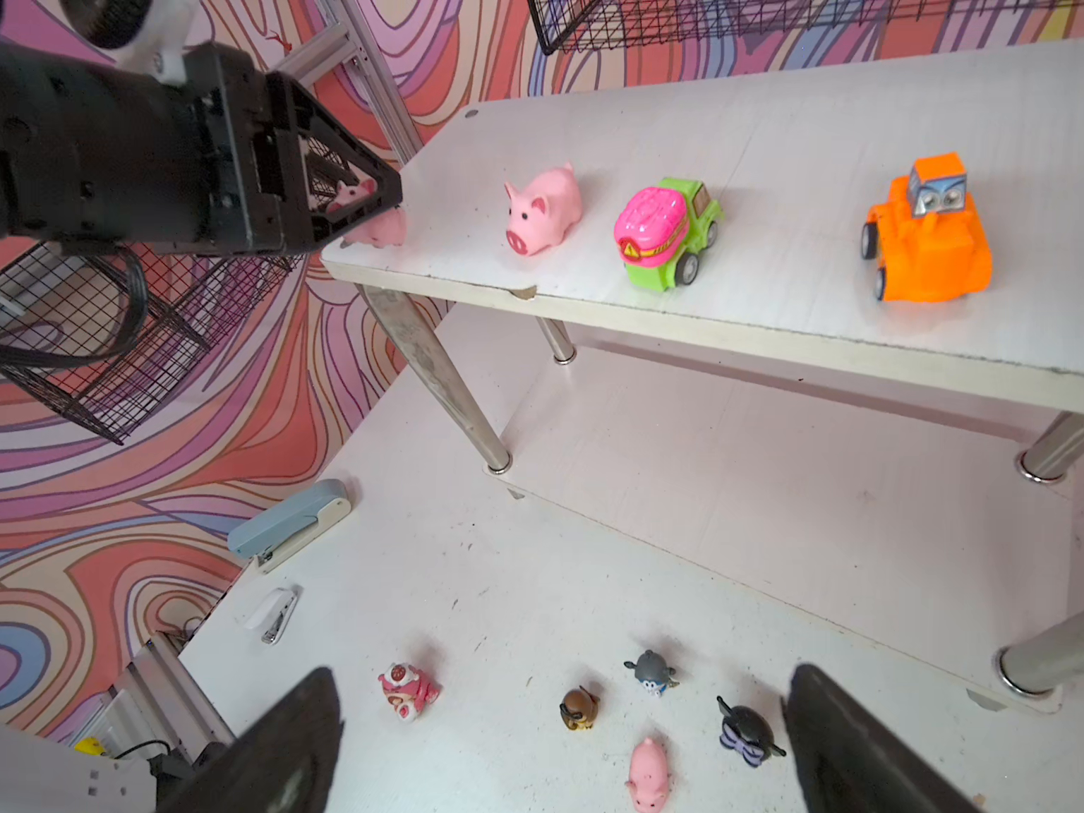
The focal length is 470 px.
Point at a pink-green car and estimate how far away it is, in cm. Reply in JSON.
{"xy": [665, 231], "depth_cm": 19.2}
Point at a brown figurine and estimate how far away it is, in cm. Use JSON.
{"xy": [580, 703], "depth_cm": 42.0}
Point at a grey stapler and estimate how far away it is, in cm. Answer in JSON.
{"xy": [279, 531], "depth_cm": 63.1}
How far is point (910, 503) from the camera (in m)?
0.406
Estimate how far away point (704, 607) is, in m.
0.470
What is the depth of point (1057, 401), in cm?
14.8
